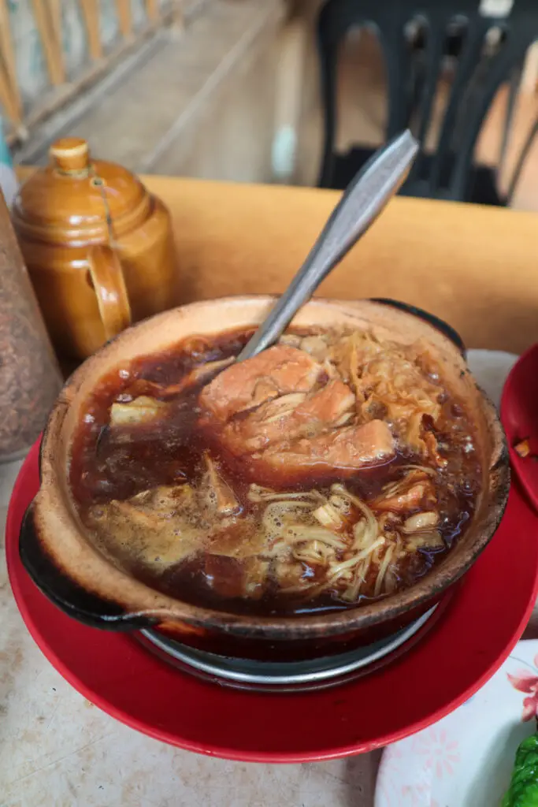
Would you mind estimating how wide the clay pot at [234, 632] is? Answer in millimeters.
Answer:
Roughly 192 millimeters.
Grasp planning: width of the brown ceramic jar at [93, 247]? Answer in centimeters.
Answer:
I'd estimate 10.9 centimeters.
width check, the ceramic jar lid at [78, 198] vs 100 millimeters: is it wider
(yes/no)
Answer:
No
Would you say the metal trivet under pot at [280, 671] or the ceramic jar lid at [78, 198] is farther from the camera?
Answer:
the ceramic jar lid
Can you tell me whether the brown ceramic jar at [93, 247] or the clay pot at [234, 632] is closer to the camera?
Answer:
The nearer one is the clay pot.
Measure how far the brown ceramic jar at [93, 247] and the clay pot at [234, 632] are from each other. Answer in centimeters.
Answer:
Approximately 22.6 centimeters.
